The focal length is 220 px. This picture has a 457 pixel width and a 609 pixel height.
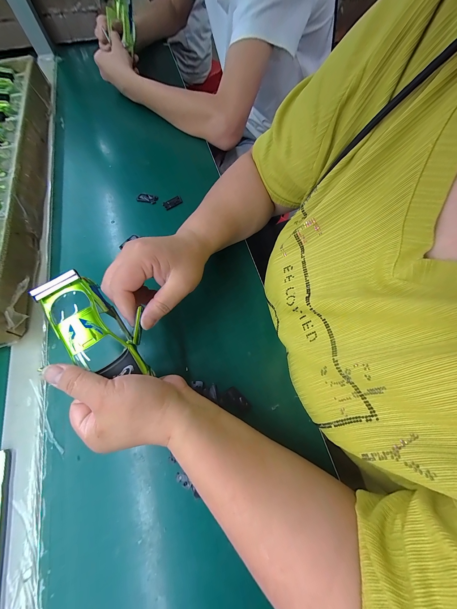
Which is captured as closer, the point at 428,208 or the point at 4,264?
the point at 428,208

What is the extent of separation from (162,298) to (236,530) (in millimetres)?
200

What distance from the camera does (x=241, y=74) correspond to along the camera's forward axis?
0.39m

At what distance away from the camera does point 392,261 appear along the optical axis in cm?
17.3

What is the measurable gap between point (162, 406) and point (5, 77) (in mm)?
765

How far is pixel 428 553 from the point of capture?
0.401 ft

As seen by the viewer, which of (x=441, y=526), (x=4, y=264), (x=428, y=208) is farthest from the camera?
(x=4, y=264)

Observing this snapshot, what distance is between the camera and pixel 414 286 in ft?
0.51

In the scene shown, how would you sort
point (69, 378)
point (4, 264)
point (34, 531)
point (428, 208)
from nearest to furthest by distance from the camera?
point (428, 208) → point (69, 378) → point (34, 531) → point (4, 264)

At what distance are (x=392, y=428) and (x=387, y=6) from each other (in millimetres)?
295

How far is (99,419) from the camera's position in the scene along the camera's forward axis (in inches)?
7.05

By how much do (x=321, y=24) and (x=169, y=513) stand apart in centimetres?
87.9

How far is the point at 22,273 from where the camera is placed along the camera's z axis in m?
0.30

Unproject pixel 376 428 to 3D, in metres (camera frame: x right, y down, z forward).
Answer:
(0.101, 0.085, 0.152)

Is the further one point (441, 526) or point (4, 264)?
point (4, 264)

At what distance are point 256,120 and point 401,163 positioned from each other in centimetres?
61.6

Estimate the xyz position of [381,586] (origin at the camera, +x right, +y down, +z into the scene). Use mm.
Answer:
(92, 169, 133)

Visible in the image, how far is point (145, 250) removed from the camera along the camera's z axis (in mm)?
213

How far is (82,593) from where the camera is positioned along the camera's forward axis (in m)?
0.20

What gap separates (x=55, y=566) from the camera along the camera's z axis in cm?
20.7

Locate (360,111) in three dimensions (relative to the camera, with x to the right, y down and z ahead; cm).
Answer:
(10.6, -15.6, 17.9)

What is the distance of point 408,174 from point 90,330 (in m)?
0.28

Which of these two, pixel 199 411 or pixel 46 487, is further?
pixel 46 487
